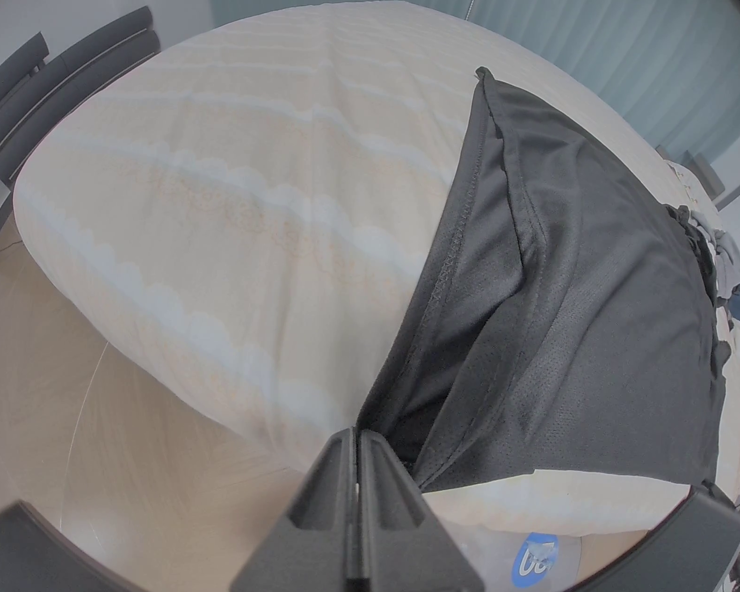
**Question:** which one closer to camera, the surface at column 400, row 262 or the surface at column 243, row 389? Answer in JSON.
**Answer:** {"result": "surface at column 243, row 389"}

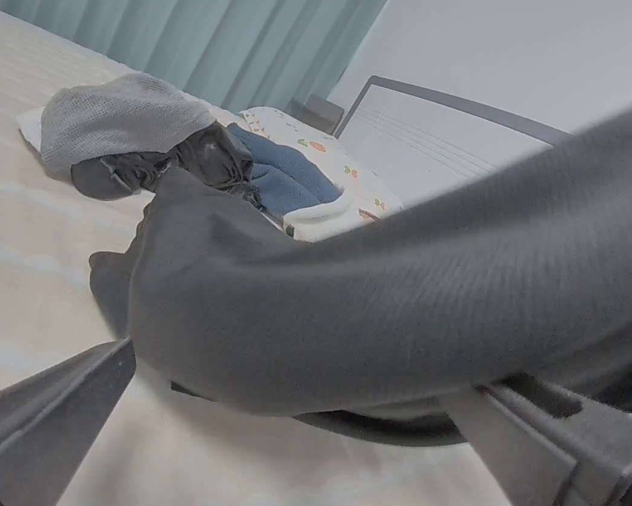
**Question:** which one closer to camera, the surface at column 216, row 53 or the surface at column 295, row 126? Answer in JSON.
**Answer:** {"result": "surface at column 295, row 126"}

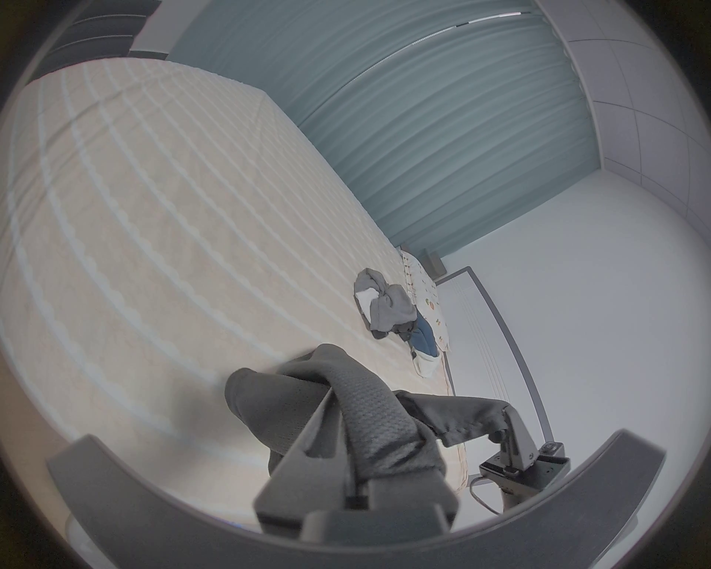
**Question:** which one closer to camera, the surface at column 387, row 136 or the surface at column 313, row 242? Answer in JSON.
**Answer:** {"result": "surface at column 313, row 242"}

